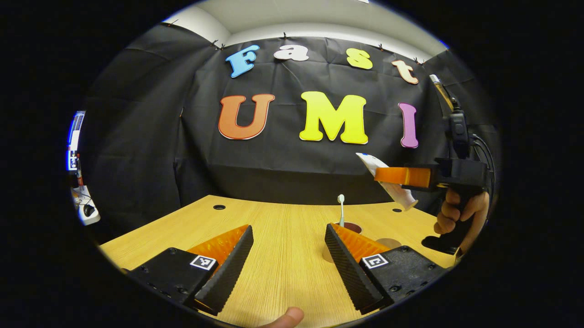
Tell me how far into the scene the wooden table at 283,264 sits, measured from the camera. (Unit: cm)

It's about 22.7 cm away.

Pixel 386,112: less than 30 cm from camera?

No

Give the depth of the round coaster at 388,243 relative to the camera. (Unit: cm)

The round coaster at 388,243 sits about 25.5 cm away.

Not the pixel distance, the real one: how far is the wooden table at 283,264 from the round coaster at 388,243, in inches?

Somewhere around 10.3 in.

